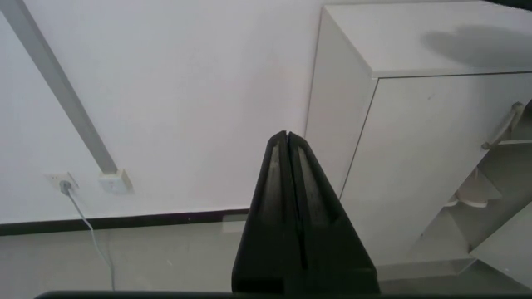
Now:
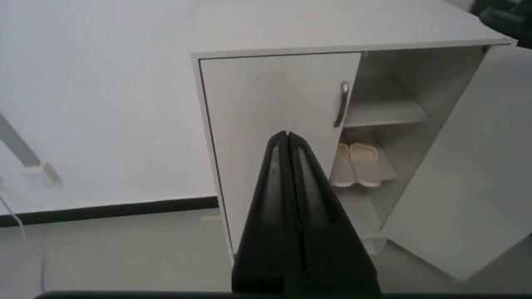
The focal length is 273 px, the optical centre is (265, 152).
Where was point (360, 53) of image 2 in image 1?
out of view
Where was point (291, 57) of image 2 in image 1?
[475, 76]
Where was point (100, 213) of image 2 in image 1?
[165, 221]
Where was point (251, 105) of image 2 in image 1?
[410, 126]
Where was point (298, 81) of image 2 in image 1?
[469, 102]
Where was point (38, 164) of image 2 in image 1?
[115, 171]
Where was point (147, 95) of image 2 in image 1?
[239, 105]
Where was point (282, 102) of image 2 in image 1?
[442, 123]
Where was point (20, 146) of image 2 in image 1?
[103, 154]
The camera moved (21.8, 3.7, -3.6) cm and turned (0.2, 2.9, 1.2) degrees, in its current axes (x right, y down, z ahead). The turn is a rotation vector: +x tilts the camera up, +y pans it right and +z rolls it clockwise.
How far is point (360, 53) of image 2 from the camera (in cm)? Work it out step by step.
Match in image 1: out of view, so can't triangulate
Depth by eye ≈ 42.3 cm
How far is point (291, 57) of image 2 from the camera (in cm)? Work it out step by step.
Match in image 1: (475, 76)
Lens distortion: small
With the camera's turn undone = (475, 76) rotated by (-0.2, -2.9, -1.2) degrees = (452, 76)
Parallax in x = 452 - 291 = 161 px
Pixels from centre = 452 - 265 = 187 px
Depth = (focal length × move right - pixels from centre × move ahead) / parallax = (273 × 21.8 - 187 × (-3.6)) / 161 = (5951.4 - (-673.2)) / 161 = 6624.6 / 161 = 41.1 cm
